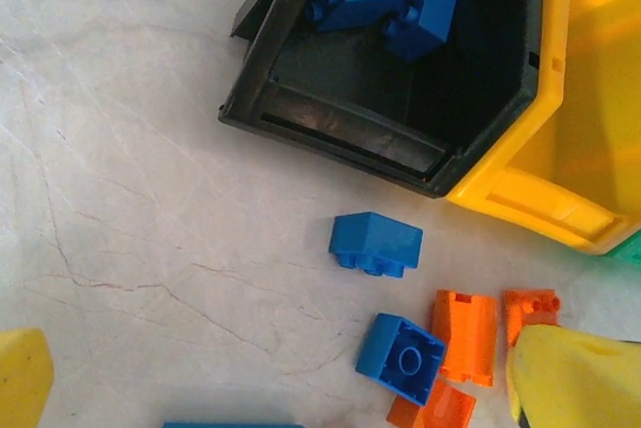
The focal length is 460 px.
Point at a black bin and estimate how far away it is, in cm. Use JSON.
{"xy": [339, 68], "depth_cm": 25.1}
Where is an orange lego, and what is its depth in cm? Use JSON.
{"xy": [463, 317], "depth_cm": 23.3}
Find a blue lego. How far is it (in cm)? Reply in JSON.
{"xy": [403, 357], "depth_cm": 22.5}
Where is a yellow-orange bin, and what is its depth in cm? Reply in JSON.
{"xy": [573, 172], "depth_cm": 29.0}
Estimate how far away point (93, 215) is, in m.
0.193
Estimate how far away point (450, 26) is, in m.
0.247
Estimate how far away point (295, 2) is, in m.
0.162
